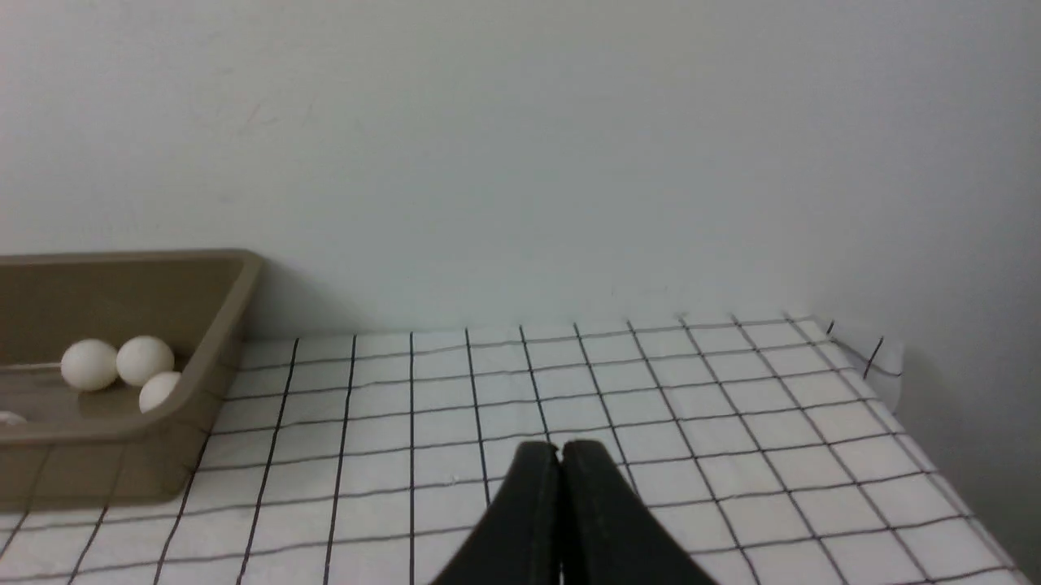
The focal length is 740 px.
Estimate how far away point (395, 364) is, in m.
0.527
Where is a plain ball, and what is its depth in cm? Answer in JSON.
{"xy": [88, 360], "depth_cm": 49.5}
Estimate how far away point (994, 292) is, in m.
0.637
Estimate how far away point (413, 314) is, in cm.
57.8
